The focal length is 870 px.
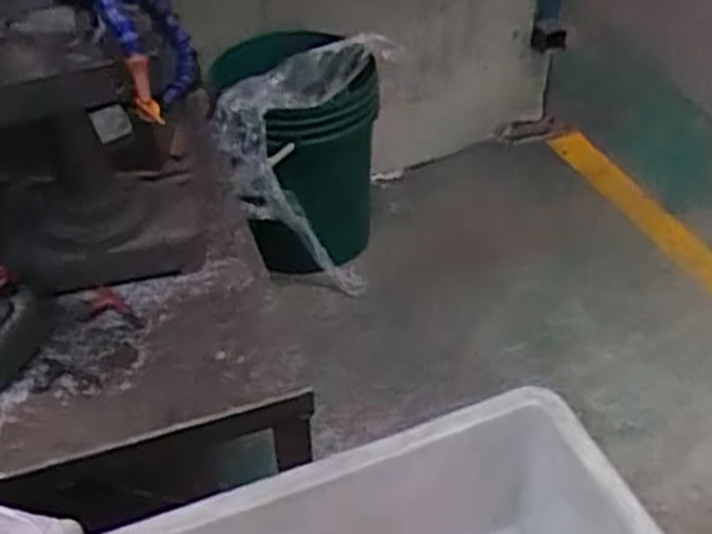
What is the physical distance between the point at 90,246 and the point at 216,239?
146 millimetres

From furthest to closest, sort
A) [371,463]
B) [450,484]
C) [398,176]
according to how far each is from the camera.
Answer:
[398,176], [450,484], [371,463]

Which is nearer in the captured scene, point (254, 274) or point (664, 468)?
point (254, 274)

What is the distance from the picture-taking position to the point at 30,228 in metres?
0.963

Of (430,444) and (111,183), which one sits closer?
(430,444)

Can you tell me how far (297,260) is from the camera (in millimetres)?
1642

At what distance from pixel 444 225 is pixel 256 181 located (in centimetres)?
46.1

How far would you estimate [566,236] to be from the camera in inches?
64.29

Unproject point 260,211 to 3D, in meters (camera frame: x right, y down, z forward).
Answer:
(-0.171, -0.100, 1.551)

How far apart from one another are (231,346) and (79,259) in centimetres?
19.9

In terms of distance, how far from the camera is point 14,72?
0.630 metres

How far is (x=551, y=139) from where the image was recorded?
2109 millimetres

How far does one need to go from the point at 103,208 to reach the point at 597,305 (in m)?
0.978

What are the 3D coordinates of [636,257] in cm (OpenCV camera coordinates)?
(53.0, -1.7, 164.3)

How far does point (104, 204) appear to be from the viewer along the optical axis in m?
0.979

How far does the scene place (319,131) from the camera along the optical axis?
5.000 ft

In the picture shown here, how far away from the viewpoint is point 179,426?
31.74 inches

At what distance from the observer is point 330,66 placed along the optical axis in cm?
161.2

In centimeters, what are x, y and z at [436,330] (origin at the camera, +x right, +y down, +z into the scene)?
(15.2, 12.1, 164.4)

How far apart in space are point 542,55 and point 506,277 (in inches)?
23.28

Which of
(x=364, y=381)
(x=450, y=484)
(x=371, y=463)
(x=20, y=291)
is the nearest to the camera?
(x=371, y=463)

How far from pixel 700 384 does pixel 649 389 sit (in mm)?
86

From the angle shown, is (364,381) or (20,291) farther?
(364,381)
